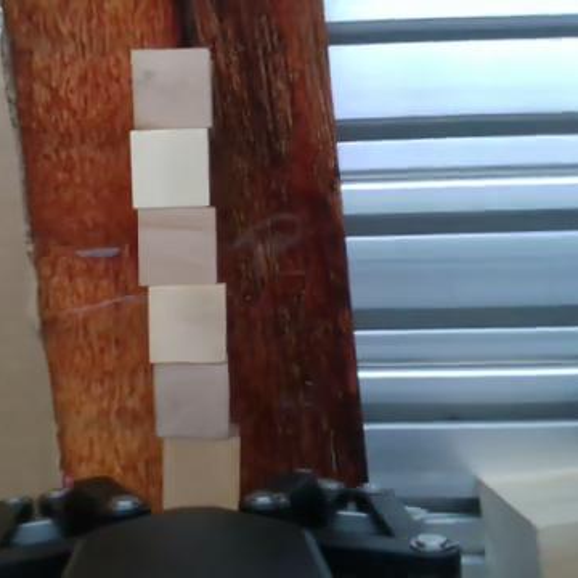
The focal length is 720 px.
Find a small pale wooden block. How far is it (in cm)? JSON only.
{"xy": [187, 305], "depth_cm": 27.5}
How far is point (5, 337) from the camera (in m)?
0.300
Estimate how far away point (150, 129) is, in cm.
27.4
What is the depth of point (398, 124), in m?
0.304
